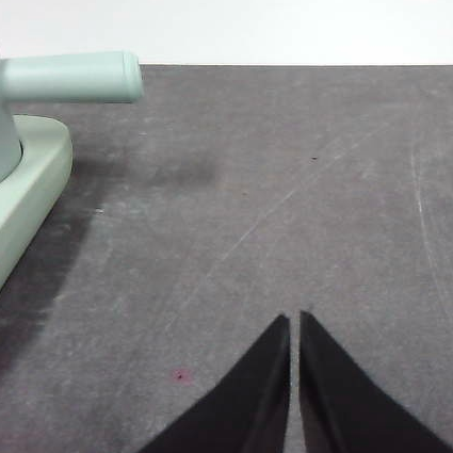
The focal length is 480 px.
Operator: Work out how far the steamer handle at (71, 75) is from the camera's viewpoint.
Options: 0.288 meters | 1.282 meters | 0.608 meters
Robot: 0.288 meters
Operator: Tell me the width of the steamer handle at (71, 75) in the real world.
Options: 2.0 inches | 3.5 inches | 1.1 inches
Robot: 1.1 inches
